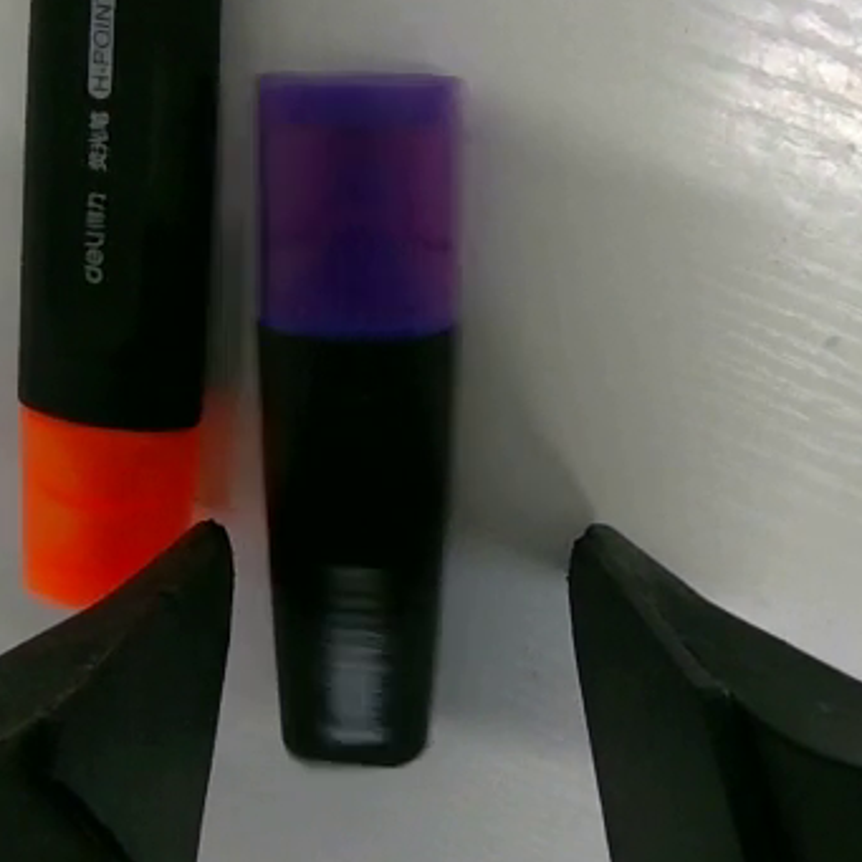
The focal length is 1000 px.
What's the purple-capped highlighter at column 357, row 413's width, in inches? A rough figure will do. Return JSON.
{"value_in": 1}
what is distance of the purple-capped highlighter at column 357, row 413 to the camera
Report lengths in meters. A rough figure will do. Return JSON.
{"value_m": 0.13}
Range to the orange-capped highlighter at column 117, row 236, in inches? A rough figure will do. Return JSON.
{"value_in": 5}
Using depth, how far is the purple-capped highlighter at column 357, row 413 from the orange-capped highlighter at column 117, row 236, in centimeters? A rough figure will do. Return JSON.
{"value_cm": 4}
